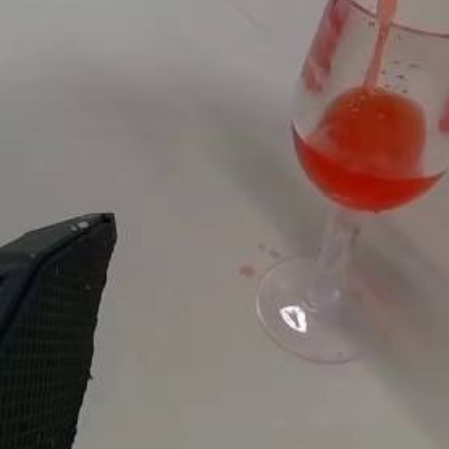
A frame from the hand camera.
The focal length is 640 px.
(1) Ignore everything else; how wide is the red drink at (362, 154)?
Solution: roughly 1.9 in
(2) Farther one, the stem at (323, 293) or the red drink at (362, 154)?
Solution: the stem
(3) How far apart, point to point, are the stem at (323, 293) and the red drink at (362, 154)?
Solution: roughly 4.7 in
